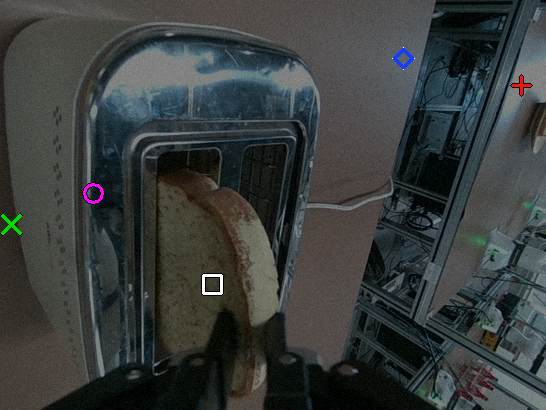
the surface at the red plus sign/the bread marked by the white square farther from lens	The surface at the red plus sign.
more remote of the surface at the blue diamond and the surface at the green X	The surface at the blue diamond.
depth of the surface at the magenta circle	14.7 centimetres.
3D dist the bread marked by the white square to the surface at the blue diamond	58.6 centimetres.
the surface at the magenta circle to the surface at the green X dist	20.0 centimetres.
